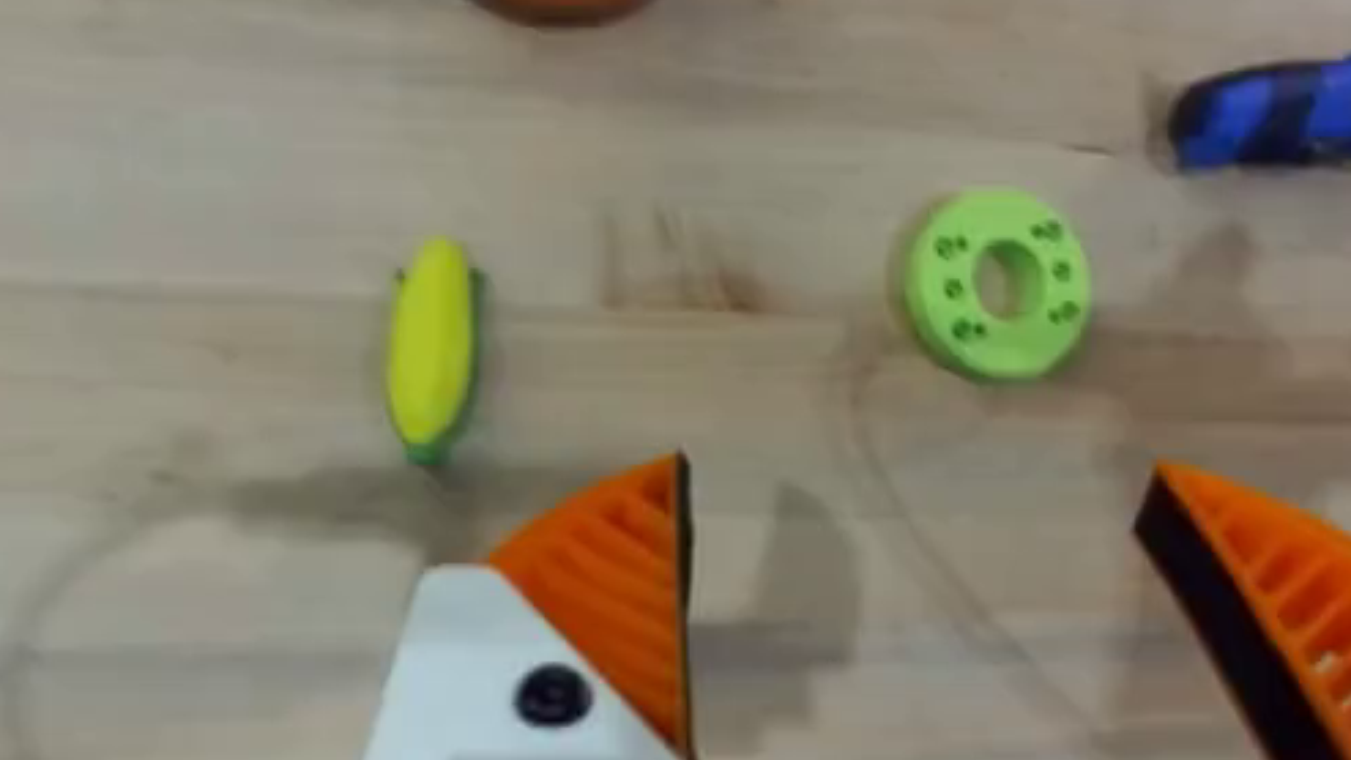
Query: Okay, and how long is the yellow-green toy vegetable at column 433, row 348?
1. 9 centimetres
2. 17 centimetres
Result: 1
Query: Does the yellow-green toy vegetable at column 433, row 348 measure less than 7 centimetres from side to side?
1. No
2. Yes
Result: 2
